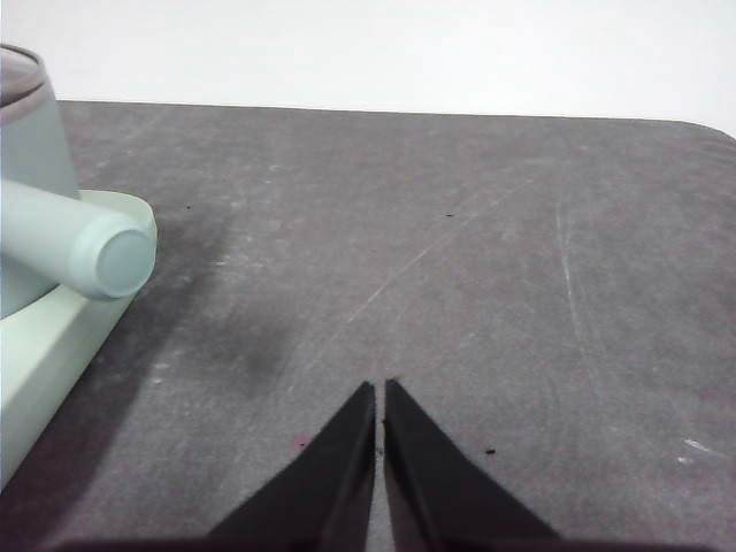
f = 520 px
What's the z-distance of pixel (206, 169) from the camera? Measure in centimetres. about 51.0 centimetres
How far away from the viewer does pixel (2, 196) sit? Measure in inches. about 7.7 inches
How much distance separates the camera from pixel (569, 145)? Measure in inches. about 23.8 inches
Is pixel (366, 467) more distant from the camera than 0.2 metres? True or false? false
